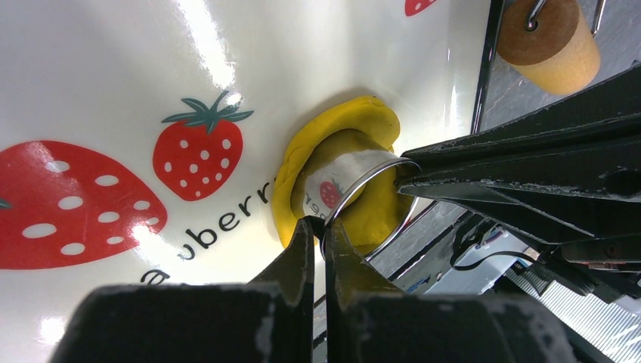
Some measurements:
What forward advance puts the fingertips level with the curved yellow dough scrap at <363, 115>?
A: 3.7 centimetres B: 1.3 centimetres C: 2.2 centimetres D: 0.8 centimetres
A: 3.7 centimetres
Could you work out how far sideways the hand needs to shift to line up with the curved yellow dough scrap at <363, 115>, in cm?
right 1.9 centimetres
